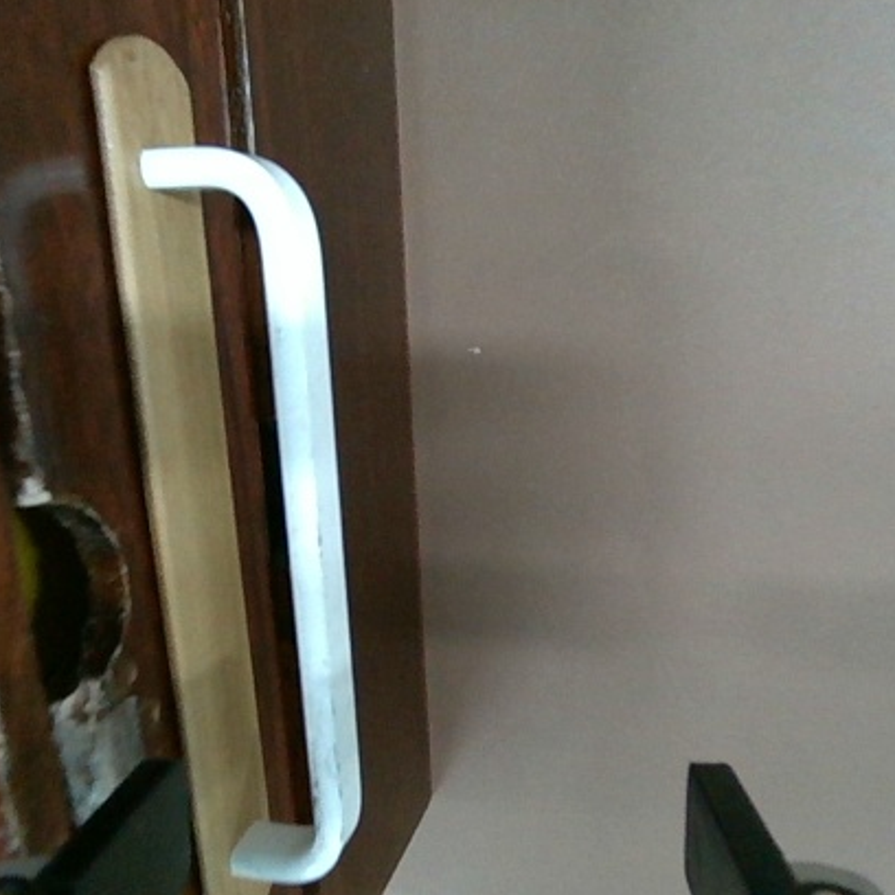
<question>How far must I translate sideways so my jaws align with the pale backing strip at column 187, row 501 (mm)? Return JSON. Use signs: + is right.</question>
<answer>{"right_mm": -55}</answer>
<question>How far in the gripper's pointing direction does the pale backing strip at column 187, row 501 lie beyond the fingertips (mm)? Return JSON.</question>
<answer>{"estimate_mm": 25}</answer>
